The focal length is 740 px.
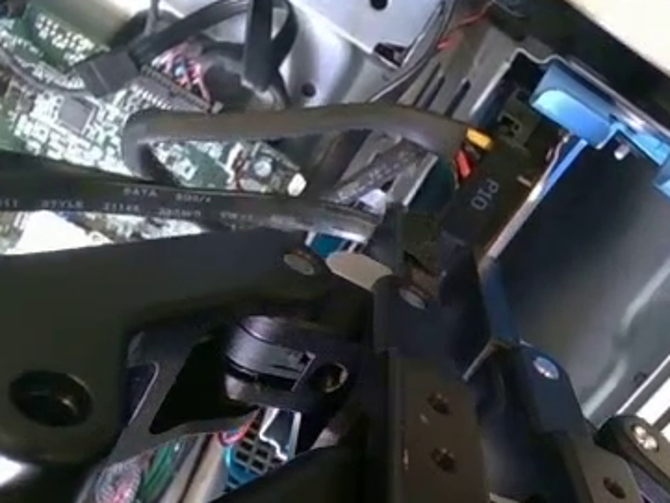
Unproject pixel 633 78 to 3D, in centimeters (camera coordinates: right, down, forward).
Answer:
(6.0, -3.5, 14.5)

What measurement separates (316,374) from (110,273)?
0.035 metres

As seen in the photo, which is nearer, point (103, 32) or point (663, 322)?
point (663, 322)

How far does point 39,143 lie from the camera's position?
30.5 cm

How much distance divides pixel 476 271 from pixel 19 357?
88 mm

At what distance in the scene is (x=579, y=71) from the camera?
0.477ft

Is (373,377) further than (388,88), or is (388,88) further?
(388,88)

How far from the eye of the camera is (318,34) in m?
0.289

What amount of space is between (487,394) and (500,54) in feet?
0.265

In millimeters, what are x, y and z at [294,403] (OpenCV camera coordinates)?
(-6, 24, 114)

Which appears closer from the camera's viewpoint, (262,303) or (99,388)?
(99,388)

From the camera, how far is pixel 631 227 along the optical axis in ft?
0.704

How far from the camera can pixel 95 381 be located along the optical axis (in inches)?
2.93

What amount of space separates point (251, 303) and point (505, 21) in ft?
0.359

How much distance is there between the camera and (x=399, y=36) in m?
0.200

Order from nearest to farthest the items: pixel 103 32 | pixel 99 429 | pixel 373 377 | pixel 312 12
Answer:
pixel 99 429 < pixel 373 377 < pixel 312 12 < pixel 103 32

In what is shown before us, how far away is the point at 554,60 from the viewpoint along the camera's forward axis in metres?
0.146

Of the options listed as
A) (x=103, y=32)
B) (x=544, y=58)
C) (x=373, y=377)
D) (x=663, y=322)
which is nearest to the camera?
(x=373, y=377)

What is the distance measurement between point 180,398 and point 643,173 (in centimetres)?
17.6

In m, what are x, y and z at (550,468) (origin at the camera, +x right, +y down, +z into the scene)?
(0.028, 0.028, 0.092)

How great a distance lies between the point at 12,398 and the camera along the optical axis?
7.0 cm

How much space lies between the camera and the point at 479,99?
0.495 feet
